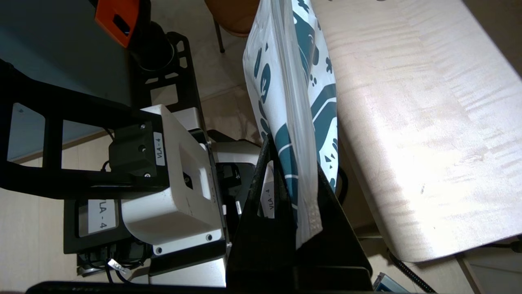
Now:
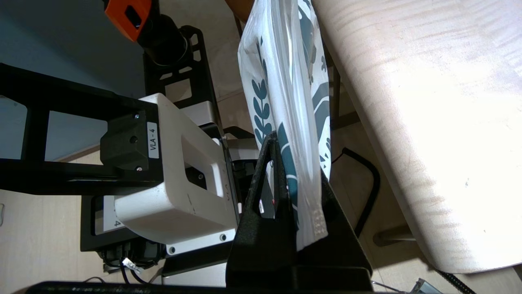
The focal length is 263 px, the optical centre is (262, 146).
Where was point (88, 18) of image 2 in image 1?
[65, 14]
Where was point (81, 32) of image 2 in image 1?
[57, 27]
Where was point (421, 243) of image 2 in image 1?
[387, 239]
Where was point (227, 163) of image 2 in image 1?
[212, 167]
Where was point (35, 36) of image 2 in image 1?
[3, 28]
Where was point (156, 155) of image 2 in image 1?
[163, 162]
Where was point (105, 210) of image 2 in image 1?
[90, 213]
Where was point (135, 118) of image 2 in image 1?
[141, 128]
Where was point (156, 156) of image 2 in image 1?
[163, 163]
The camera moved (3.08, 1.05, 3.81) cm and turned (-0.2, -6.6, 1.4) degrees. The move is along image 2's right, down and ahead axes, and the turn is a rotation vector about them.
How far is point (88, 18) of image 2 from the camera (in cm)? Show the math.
Match in image 1: (65, 14)
Lens distortion: small
Without the rotation = (65, 14) rotated by (0.2, 6.6, -1.4) degrees = (106, 27)
Shift in x = 106 - 88 = 18 px
Pixels from centre = 106 - 262 = -156 px
Depth = (focal length * move right - pixels from centre * move ahead) / shift = (263 * 3.08 - (-156) * 3.81) / 18 = (810.04 - (-594.36)) / 18 = 1404.4 / 18 = 78.0 cm
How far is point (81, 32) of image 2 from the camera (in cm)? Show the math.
Match in image 1: (57, 27)
Lens distortion: small
Without the rotation = (57, 27) rotated by (0.2, 6.6, -1.4) degrees = (99, 39)
Shift in x = 99 - 81 = 18 px
Pixels from centre = 99 - 262 = -163 px
Depth = (focal length * move right - pixels from centre * move ahead) / shift = (263 * 3.08 - (-163) * 3.81) / 18 = (810.04 - (-621.03)) / 18 = 1431.07 / 18 = 79.5 cm
